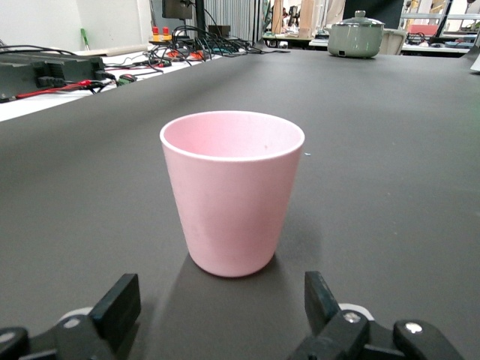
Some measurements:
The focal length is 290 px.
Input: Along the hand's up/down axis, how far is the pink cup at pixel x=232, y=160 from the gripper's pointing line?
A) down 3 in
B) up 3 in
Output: B
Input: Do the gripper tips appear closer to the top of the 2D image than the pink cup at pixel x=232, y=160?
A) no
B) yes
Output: A
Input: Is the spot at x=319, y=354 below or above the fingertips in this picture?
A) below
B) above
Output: A
